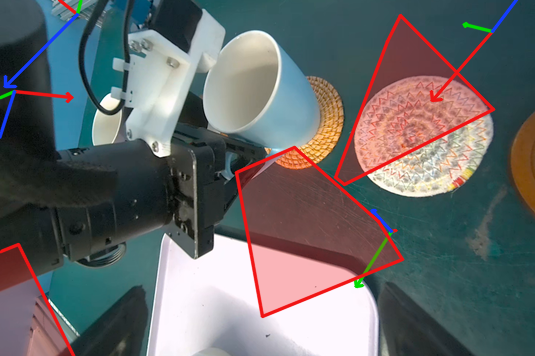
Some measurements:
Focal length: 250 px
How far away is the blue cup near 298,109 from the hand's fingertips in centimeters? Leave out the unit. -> 14.3
